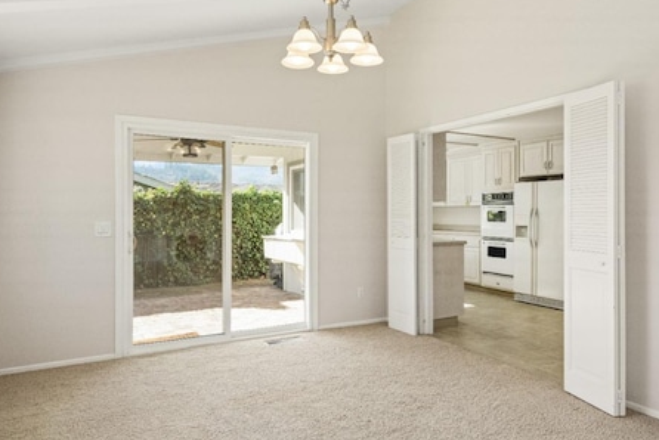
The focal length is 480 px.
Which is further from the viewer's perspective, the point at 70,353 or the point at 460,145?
the point at 460,145

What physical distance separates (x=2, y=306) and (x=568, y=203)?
4338 mm

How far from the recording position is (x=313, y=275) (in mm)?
5140

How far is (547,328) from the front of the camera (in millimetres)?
5372

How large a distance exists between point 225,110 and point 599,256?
3388mm

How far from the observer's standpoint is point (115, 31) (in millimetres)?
3680

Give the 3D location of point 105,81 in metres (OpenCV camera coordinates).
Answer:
(-1.91, -1.18, 4.10)

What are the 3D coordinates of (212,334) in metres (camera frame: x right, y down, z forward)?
(-1.15, 1.12, 4.71)

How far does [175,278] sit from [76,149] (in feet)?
4.67

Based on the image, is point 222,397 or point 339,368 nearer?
point 222,397

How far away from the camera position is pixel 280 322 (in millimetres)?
5325

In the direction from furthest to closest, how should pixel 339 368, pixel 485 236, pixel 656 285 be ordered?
pixel 485 236 → pixel 339 368 → pixel 656 285

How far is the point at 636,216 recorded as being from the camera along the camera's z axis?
3158mm

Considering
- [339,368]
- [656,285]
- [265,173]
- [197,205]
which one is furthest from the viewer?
[265,173]

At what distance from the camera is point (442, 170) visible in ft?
17.4

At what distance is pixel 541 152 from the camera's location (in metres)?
7.05

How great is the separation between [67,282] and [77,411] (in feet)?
4.21

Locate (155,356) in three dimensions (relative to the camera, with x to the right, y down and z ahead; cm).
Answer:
(-153, 120, 423)

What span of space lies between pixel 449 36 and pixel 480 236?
410cm

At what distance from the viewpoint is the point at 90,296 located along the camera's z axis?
4081 millimetres

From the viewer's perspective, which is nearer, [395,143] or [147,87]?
[147,87]

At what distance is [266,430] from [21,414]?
62.7 inches

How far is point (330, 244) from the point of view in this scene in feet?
17.2
